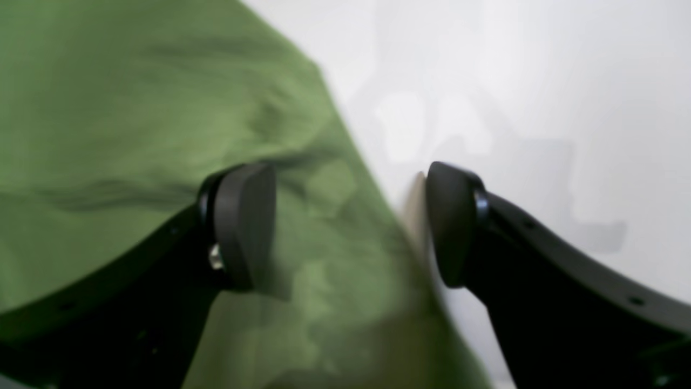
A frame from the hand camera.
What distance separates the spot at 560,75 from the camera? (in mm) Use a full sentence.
The spot at 560,75 sits 110 millimeters from the camera.
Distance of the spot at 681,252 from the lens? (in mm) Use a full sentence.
The spot at 681,252 appears at a camera distance of 112 millimeters.
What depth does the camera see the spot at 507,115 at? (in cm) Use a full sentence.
Along the camera's viewing axis, the spot at 507,115 is 11.4 centimeters out.
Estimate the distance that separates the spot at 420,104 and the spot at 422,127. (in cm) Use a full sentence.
The actual distance between the spot at 420,104 and the spot at 422,127 is close to 0.9 centimeters.
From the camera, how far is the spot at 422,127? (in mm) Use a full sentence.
The spot at 422,127 is at a depth of 119 millimeters.
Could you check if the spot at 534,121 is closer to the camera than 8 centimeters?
No
